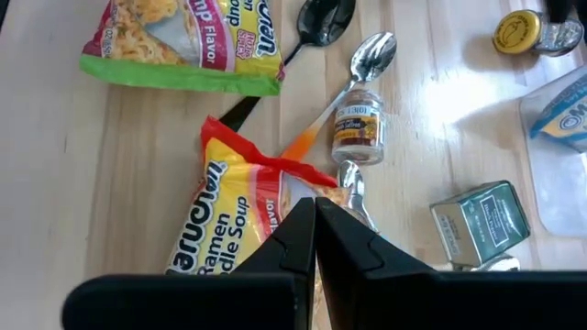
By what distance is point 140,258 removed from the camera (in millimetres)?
186

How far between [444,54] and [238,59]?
26.8 cm

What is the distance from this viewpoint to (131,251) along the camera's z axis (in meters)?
0.18

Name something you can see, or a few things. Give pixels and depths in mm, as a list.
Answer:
- packet [240,225]: 177 mm

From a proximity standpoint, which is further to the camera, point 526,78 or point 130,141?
point 526,78

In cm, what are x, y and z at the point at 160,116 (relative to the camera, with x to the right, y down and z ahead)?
(-9.3, -3.4, 21.1)

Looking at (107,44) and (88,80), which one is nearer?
(107,44)

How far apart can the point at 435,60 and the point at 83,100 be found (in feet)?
1.11

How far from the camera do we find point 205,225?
0.556ft

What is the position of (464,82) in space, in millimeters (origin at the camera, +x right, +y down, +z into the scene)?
(201, -96, 348)

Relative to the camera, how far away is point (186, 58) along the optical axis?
184mm

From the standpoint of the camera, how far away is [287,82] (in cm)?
25.7

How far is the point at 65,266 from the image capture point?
0.17 meters

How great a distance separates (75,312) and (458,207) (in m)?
0.28

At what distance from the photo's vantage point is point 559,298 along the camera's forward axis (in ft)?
0.12

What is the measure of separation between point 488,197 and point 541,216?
0.442 ft

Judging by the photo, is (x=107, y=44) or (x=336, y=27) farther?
(x=336, y=27)

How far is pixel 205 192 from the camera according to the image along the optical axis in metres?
0.17
